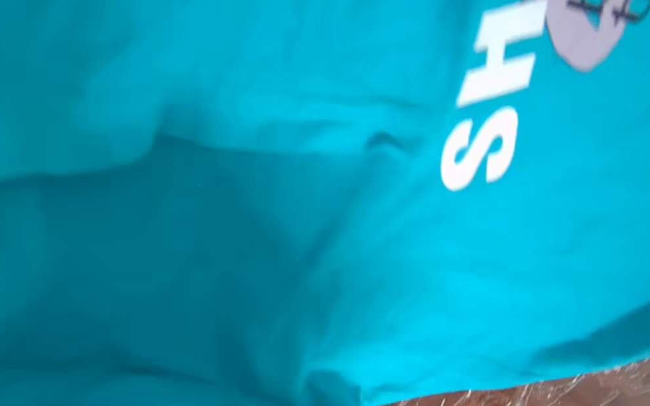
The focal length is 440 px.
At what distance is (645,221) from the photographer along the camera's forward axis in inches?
10.52

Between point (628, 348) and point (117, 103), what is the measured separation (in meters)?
0.315

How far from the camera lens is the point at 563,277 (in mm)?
258

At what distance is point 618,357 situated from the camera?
303mm

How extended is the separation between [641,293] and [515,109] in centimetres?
16.9

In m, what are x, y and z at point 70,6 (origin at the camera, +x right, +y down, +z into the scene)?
(-0.063, -0.046, 0.104)

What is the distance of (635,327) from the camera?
0.303 metres

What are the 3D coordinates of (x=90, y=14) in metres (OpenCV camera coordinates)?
(-0.059, -0.045, 0.106)

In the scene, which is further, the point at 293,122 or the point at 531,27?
the point at 531,27

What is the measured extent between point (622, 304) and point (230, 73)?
27.0 centimetres

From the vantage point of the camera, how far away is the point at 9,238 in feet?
0.376

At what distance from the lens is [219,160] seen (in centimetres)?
14.0

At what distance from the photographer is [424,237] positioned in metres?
0.201

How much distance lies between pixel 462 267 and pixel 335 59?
116 mm

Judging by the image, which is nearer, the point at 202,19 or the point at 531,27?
the point at 202,19

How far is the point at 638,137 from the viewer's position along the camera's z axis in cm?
23.6

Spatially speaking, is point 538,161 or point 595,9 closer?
point 595,9

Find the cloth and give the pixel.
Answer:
(199,281)
